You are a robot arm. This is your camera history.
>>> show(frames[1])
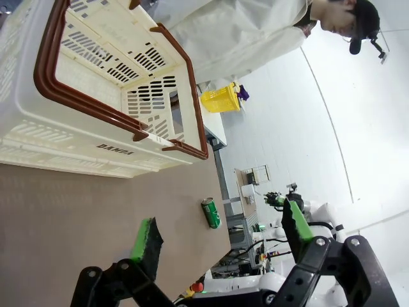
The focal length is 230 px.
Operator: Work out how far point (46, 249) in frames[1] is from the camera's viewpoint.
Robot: Somewhere near 273 mm.
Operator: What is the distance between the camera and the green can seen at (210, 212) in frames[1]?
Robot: 942 mm from the camera.
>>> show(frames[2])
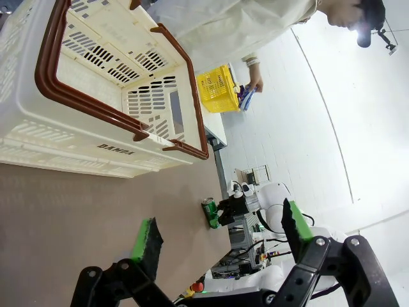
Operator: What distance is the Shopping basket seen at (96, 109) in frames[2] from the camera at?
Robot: 184 mm or so.
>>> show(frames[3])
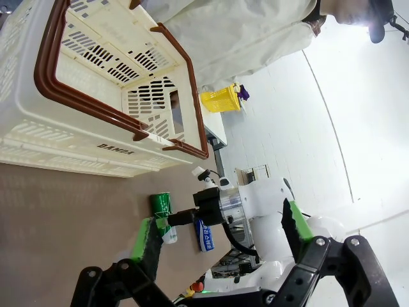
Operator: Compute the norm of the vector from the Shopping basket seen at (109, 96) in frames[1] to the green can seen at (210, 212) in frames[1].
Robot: Looks like 622 mm.
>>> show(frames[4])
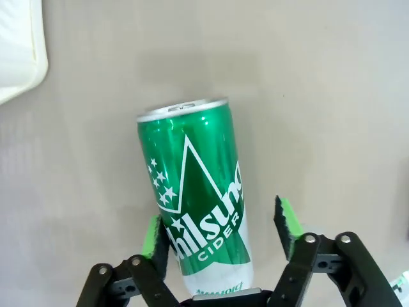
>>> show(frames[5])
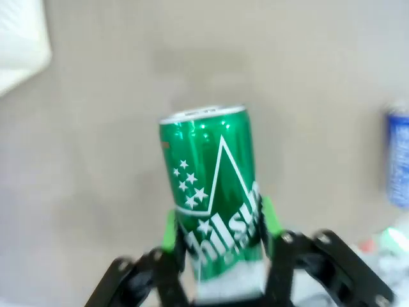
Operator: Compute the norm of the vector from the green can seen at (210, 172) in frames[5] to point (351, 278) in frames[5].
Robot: Best guess: 81 mm.
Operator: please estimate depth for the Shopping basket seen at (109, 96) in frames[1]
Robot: Approximately 515 mm.
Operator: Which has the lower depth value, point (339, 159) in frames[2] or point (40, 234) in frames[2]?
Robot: The closer one is point (40, 234) in frames[2].
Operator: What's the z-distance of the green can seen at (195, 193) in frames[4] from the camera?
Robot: About 113 mm.
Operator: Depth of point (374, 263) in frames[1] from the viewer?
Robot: Its depth is about 77 mm.
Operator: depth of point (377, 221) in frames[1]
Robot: The camera is 3677 mm from point (377, 221) in frames[1].
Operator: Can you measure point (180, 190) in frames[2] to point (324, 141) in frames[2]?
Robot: 4397 mm
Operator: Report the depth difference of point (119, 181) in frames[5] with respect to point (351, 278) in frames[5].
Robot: 156 mm farther.
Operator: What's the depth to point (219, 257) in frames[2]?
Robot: The camera is 981 mm from point (219, 257) in frames[2].
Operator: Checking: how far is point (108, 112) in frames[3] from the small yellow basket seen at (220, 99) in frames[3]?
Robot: Close to 1203 mm.
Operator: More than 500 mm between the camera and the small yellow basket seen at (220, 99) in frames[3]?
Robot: Yes.
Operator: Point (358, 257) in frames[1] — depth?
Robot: Somewhere near 83 mm.
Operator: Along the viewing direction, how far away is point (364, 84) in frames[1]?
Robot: Roughly 4056 mm.
